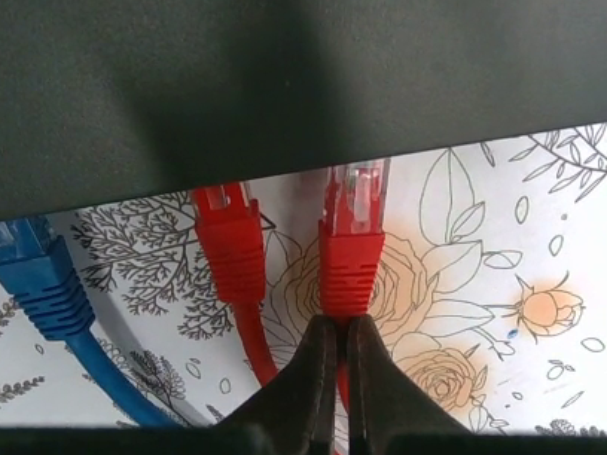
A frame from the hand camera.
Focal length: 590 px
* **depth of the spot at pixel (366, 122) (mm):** 105
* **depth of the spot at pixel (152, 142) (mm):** 104
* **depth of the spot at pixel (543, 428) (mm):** 181
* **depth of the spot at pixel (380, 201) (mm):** 126
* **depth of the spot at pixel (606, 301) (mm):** 158
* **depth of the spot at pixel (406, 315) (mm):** 157
